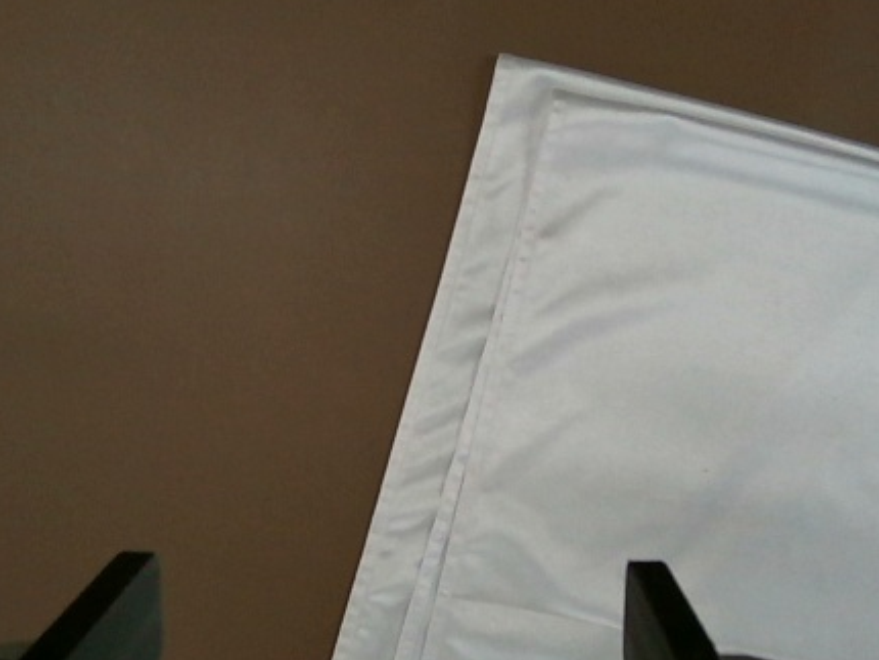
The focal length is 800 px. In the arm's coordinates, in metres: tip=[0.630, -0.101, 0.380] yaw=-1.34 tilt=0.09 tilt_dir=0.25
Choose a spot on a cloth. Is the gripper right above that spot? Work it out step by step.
Cloth: pixel (757, 354)
Going straight down, the gripper lands at: (431, 387)
Error right in the picture ≈ 0.225 m
Error up in the picture ≈ 0.018 m
Picture right, in the arm's axes = (cos(yaw), sin(yaw)) = (cos(-1.34), sin(-1.34)) = (0.229, -0.973)
Picture up, in the arm's axes = (-sin(yaw), cos(yaw)) = (0.973, 0.229)
Move = error right × picture right + error up × picture up = 0.225 × (0.229, -0.973) + 0.018 × (0.973, 0.229) = (0.069, -0.215) m
Goal = tip + move = (0.630, -0.101) + (0.069, -0.215) = (0.699, -0.316) m
Distance to move = √(0.069² + (-0.215)²) = 0.226 m
Lined up (within 0.02 m)? 0.226 ≥ 0.02, so no
